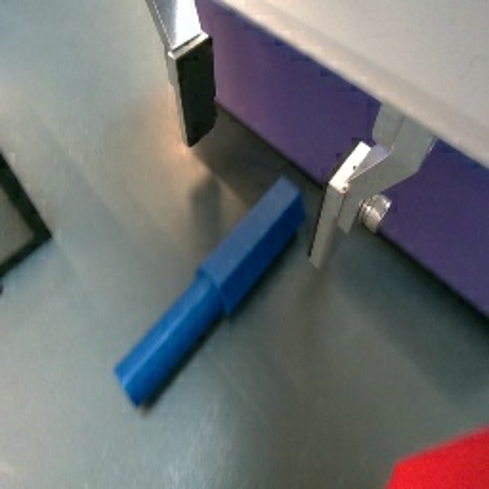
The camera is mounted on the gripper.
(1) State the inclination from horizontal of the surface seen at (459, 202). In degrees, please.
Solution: 90 deg.
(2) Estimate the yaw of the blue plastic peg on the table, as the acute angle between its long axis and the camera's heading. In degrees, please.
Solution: 43 deg.
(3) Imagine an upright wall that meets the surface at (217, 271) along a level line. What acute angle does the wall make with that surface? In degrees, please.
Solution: 89 deg.
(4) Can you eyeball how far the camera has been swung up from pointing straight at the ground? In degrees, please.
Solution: 36 deg.
